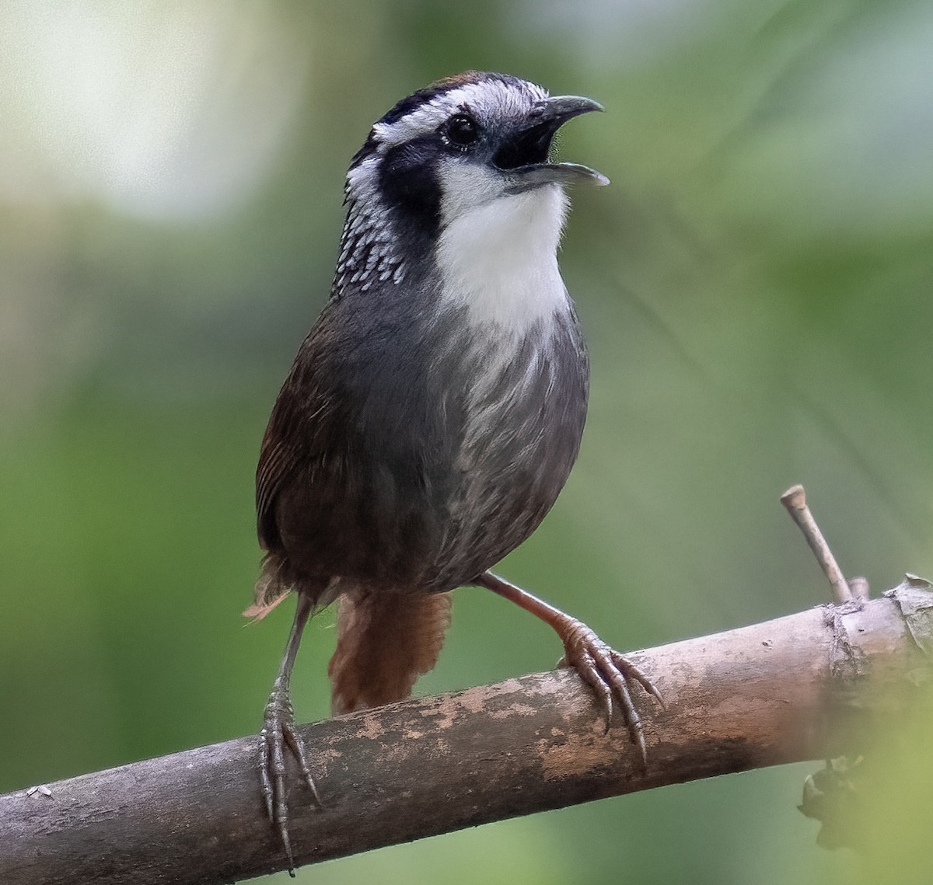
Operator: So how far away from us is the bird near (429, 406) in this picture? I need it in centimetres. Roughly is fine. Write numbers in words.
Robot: Twenty-three centimetres
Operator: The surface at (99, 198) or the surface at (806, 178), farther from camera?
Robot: The surface at (99, 198)
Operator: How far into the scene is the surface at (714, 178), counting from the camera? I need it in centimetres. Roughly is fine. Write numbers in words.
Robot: Twenty-three centimetres
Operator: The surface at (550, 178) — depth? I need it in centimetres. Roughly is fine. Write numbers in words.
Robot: Twenty-two centimetres
